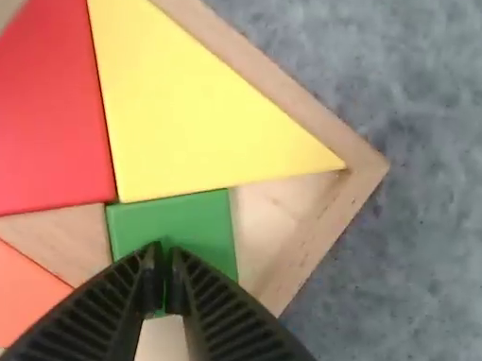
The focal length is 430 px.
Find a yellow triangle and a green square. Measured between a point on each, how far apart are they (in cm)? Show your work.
Yellow triangle: at (185, 103), depth ~ 12.2 cm
Green square: at (171, 221), depth ~ 12.3 cm
Offset in the image plane ~ 3.4 cm
Depth offset = 12.3 - 12.2 = 0.1 cm
Straight-line distance = sqrt(offset in the image plane**2 + depth offset**2) = sqrt(3.4**2 + 0.1**2) = 3.4 cm
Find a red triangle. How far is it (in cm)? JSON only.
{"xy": [16, 142], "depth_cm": 11.8}
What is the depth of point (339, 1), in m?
0.13
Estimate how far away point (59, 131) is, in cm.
11.9
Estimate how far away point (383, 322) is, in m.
0.14
